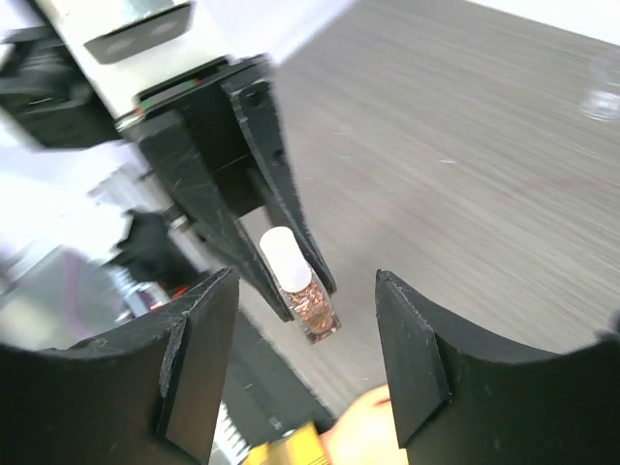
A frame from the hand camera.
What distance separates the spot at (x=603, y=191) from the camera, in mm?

487 mm

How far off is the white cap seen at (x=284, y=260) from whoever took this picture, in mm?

163 mm

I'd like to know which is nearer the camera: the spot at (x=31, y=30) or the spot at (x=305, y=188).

the spot at (x=31, y=30)

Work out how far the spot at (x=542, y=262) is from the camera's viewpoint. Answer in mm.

468 mm

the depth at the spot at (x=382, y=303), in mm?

131 mm

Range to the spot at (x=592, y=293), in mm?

438 mm

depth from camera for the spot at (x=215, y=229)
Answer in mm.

185 mm

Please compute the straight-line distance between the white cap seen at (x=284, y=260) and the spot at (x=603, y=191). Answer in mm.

511 mm

